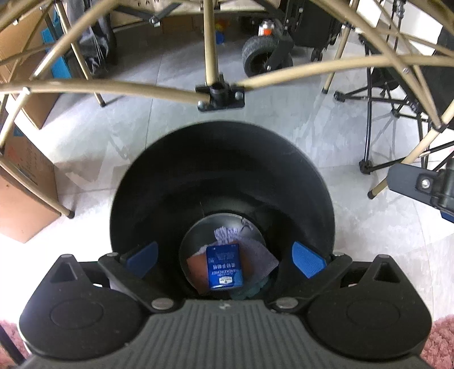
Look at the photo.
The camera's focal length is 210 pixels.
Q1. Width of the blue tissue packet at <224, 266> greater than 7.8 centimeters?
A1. No.

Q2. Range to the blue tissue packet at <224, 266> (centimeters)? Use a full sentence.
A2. From where the picture was taken, the blue tissue packet at <224, 266> is about 32.5 centimeters away.

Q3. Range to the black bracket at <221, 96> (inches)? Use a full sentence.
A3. The black bracket at <221, 96> has a depth from the camera of 7.7 inches.

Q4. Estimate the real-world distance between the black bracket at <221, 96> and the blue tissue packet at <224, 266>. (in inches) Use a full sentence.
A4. A string stretched from the black bracket at <221, 96> to the blue tissue packet at <224, 266> would measure 9.9 inches.

